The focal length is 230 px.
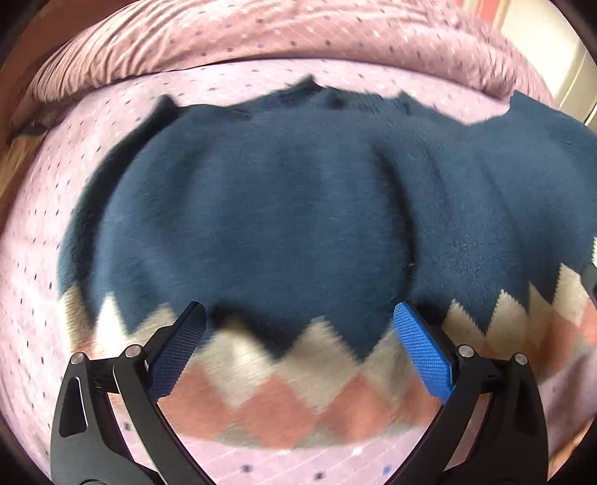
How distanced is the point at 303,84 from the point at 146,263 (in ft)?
0.76

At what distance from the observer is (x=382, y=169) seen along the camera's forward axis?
0.465ft

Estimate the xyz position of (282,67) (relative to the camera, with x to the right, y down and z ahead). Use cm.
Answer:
(-2.4, -25.9, 27.7)

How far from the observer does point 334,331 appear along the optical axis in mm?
115

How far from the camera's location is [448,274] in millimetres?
120

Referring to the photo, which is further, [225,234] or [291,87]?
[291,87]

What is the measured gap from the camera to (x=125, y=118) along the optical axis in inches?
9.47

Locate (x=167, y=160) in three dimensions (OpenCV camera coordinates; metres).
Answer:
(-0.104, -0.063, 0.155)

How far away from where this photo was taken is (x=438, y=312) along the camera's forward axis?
0.11m

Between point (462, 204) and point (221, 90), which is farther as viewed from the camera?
point (221, 90)

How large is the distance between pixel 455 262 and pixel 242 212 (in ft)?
0.46

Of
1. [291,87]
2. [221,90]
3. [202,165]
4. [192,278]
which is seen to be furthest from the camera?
[221,90]

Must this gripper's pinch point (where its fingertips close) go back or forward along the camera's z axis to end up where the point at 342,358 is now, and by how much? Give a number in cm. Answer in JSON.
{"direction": "back", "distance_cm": 2.2}

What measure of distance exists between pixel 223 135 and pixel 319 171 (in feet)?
0.29

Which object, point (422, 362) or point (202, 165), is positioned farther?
point (202, 165)

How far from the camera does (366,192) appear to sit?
0.14 metres

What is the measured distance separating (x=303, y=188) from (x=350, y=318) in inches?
3.28

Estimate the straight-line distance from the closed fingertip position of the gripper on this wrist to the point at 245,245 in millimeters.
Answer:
43

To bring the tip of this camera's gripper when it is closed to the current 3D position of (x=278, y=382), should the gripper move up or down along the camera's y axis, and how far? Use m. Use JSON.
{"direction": "down", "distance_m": 0.040}

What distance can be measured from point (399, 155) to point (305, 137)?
7.4 cm

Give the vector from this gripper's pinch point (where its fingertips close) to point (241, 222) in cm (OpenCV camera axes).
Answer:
(-3.4, -4.5, 0.7)

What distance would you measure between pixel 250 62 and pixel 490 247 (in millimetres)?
402

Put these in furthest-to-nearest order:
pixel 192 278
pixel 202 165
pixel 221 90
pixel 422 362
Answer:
pixel 221 90, pixel 202 165, pixel 192 278, pixel 422 362

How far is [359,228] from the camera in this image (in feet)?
0.42

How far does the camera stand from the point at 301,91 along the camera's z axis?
213mm

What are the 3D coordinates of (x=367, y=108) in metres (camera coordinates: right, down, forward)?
(0.075, -0.141, 0.212)

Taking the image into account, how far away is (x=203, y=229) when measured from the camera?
136 mm
